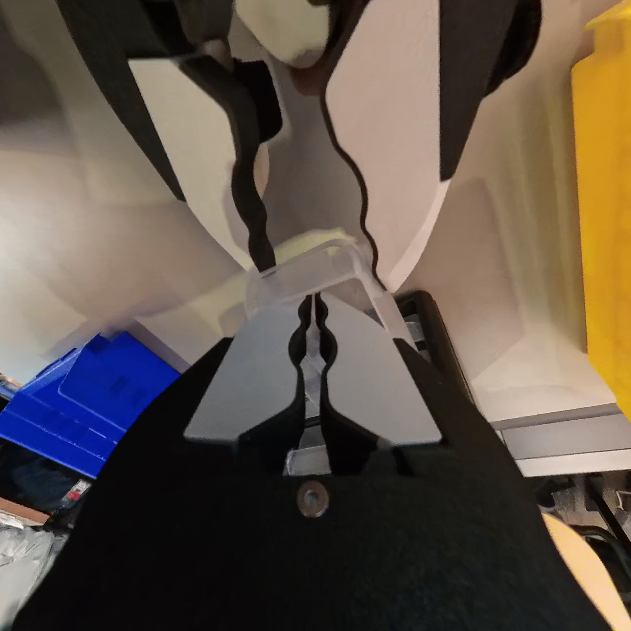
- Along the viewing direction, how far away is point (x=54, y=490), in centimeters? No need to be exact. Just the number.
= 144
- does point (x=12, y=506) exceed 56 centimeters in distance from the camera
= Yes
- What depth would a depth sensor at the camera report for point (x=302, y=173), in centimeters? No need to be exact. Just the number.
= 21
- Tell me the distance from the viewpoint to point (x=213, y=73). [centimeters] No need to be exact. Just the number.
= 7
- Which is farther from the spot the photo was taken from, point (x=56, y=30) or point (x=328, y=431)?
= point (x=56, y=30)
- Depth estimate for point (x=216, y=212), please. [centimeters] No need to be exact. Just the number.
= 10
